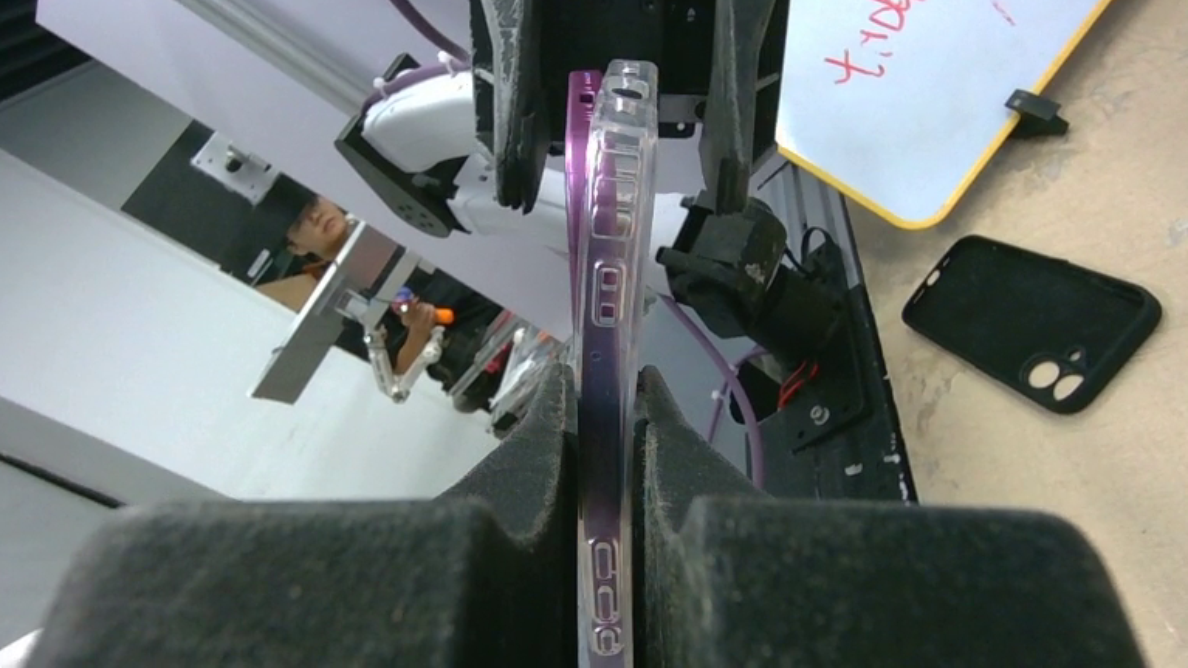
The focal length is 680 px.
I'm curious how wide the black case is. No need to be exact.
I'd say 0.08 meters.
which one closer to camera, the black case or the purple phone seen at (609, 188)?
The purple phone is nearer the lens.
